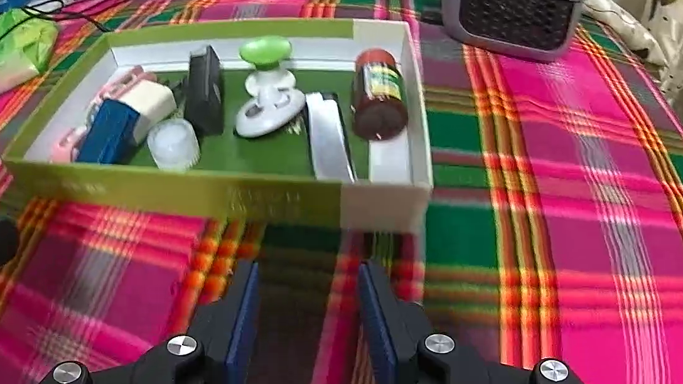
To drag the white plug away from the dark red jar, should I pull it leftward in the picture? yes
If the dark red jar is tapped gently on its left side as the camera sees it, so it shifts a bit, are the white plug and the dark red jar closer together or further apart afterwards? further apart
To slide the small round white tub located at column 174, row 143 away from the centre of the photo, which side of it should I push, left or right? right
